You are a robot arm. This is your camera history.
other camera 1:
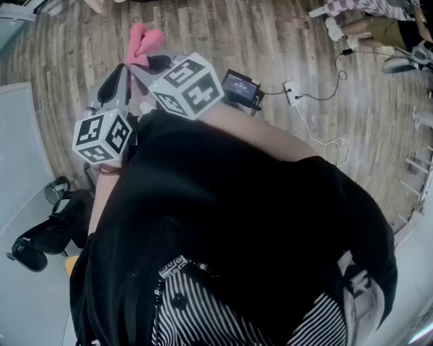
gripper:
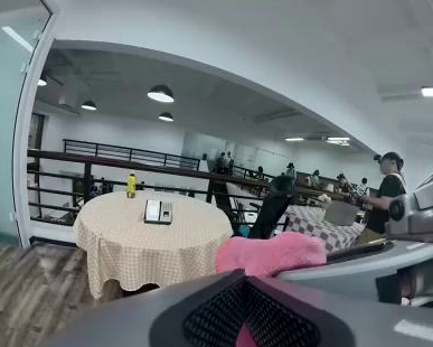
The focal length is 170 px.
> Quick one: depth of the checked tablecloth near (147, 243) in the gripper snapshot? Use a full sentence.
The distance between the lens and the checked tablecloth near (147, 243) in the gripper snapshot is 0.77 m.
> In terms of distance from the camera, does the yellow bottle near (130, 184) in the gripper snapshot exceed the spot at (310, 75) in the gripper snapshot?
No.
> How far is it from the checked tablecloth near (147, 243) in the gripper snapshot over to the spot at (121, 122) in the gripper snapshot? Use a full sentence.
Taking depth into account, the checked tablecloth near (147, 243) in the gripper snapshot and the spot at (121, 122) in the gripper snapshot are 7.65 m apart.
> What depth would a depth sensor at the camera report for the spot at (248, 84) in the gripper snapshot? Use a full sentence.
Relative to the camera, the spot at (248, 84) in the gripper snapshot sits at a depth of 2.07 m.
